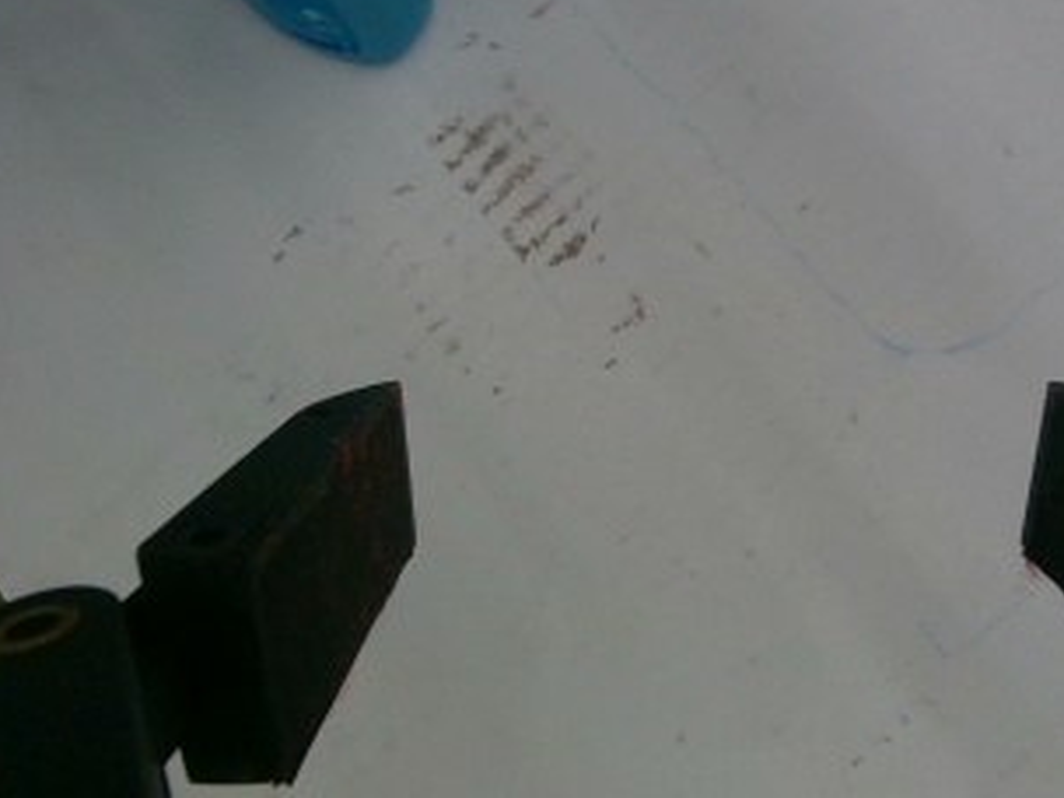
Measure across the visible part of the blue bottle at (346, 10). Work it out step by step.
Actual span ≈ 6.6 cm
Endpoints: (257, 10), (428, 10)
Apparent span = 428 - 257 = 171 px
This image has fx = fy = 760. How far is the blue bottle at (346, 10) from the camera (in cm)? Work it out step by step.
Depth = focal length · actual span / apparent span = 760 · 6.6 / 171 = 29.3 cm
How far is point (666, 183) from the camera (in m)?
0.293
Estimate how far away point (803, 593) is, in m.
0.266
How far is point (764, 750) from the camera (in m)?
0.258
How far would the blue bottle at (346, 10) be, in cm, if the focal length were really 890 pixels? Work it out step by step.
Depth = focal length · actual span / apparent span = 890 · 6.6 / 171 = 34.4 cm
